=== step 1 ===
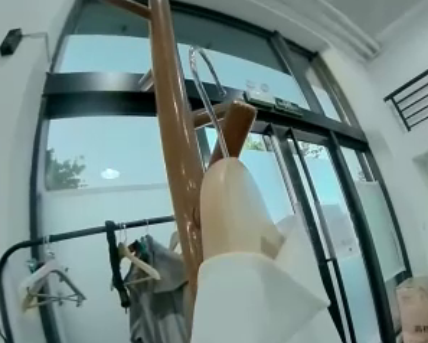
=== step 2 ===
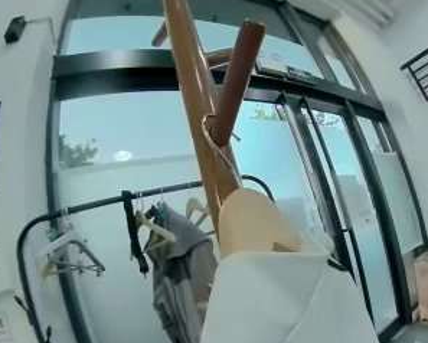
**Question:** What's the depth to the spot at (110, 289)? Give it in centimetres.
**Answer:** 92 centimetres.

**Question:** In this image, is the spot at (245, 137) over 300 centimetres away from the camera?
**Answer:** No.

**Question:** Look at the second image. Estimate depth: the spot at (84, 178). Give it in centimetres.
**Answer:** 114 centimetres.

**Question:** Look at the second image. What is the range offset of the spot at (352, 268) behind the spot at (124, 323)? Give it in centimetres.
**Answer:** 48 centimetres.

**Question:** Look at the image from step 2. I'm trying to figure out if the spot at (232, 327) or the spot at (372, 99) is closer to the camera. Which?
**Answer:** The spot at (232, 327).

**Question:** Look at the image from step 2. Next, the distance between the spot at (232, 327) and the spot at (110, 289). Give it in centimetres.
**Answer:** 109 centimetres.

